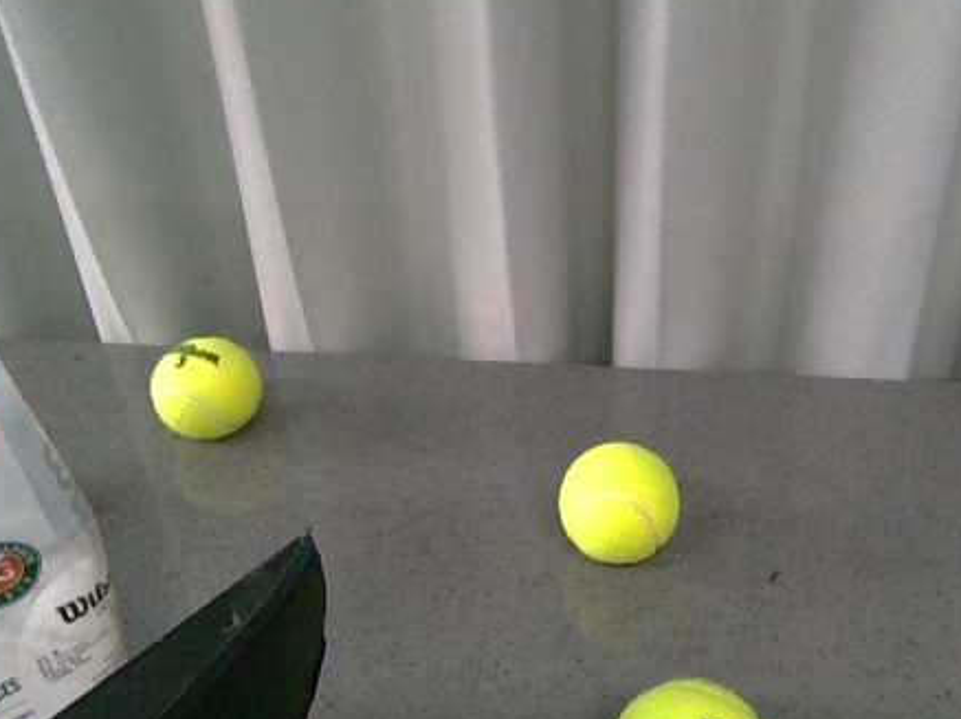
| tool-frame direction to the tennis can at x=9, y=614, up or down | down |
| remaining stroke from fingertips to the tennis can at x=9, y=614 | 12 cm |
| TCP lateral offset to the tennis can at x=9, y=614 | 20 cm to the left |
